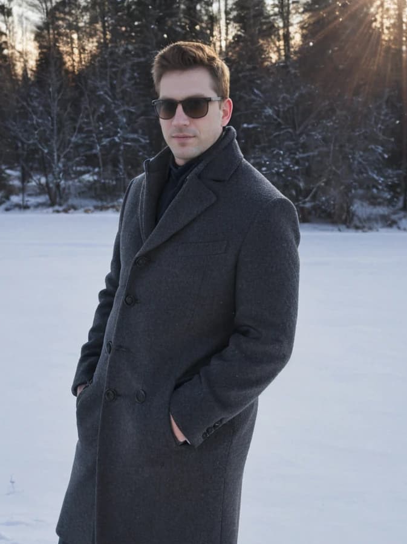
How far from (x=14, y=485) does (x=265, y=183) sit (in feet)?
8.10

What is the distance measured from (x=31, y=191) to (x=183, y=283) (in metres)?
26.6

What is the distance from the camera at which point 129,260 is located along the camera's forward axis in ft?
5.56

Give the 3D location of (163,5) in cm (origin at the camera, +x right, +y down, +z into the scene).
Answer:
(-154, -1030, 2570)

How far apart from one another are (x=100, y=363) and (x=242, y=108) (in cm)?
2366

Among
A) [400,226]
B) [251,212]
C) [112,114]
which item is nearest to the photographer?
[251,212]

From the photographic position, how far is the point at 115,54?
25830mm

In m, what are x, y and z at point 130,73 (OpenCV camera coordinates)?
(-2.81, -7.66, 25.57)

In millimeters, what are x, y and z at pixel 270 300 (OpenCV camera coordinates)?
(151, 65, 1475)

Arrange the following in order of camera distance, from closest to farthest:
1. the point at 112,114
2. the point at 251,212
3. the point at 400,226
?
the point at 251,212
the point at 400,226
the point at 112,114

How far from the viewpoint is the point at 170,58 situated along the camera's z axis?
64.4 inches

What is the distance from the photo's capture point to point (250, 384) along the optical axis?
147 centimetres

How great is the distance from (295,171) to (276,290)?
20.5 meters

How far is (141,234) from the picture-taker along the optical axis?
1.68 meters

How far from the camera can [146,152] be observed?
25465 millimetres

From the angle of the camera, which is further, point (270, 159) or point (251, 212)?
point (270, 159)

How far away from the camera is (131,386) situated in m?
1.59

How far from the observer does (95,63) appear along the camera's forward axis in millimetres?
26446

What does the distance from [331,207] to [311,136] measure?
7.83 feet

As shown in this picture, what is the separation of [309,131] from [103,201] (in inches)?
324

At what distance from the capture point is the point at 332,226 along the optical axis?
21149mm
